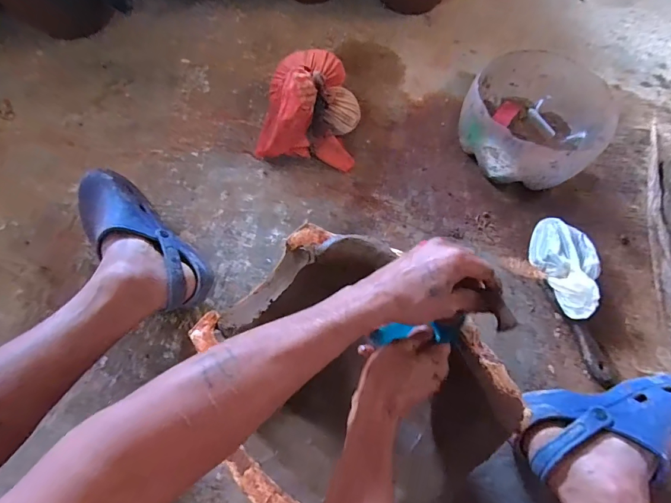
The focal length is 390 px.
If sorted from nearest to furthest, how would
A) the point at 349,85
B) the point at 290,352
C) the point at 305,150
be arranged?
1. the point at 290,352
2. the point at 305,150
3. the point at 349,85

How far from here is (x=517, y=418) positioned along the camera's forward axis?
1.416 ft

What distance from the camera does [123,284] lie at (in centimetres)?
48.0

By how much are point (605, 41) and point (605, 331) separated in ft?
2.430

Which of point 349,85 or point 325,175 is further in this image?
point 349,85

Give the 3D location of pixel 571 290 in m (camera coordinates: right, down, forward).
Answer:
(0.341, 0.057, 0.569)

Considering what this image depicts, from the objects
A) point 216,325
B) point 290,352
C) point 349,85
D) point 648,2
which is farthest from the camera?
point 648,2

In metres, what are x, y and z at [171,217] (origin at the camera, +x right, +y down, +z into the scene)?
(-0.282, -0.058, 0.658)

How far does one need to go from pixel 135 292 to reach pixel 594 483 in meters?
0.578

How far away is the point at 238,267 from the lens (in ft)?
2.065

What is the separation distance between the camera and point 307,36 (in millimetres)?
874

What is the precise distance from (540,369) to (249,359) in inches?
18.80

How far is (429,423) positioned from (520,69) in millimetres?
672

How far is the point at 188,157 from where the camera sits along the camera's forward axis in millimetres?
713

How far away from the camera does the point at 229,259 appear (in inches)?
24.91

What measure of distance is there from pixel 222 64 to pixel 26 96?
15.38 inches

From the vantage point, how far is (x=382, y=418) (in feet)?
1.178

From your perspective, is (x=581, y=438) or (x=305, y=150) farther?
(x=305, y=150)

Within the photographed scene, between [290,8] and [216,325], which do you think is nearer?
[216,325]

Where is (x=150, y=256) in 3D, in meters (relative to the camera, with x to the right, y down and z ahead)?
(-0.251, 0.007, 0.521)

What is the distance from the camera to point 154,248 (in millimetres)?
537

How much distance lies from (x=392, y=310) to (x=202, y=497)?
36.7 centimetres

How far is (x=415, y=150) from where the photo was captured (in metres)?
0.753
